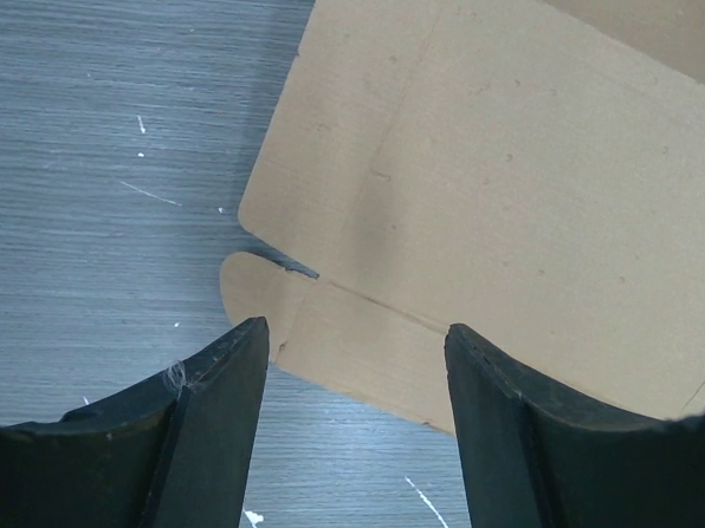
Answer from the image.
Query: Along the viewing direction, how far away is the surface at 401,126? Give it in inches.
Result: Close to 11.0 inches.
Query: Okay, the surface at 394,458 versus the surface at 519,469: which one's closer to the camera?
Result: the surface at 519,469
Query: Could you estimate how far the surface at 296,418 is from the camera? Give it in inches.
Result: Estimated at 11.1 inches.
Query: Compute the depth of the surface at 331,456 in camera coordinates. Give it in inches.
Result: Looks like 11.1 inches.
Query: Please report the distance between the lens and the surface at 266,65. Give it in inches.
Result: The surface at 266,65 sits about 10.9 inches away.
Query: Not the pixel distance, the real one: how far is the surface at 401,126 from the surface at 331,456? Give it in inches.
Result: approx 8.1 inches
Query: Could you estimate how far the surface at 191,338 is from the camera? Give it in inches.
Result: Somewhere near 10.9 inches.
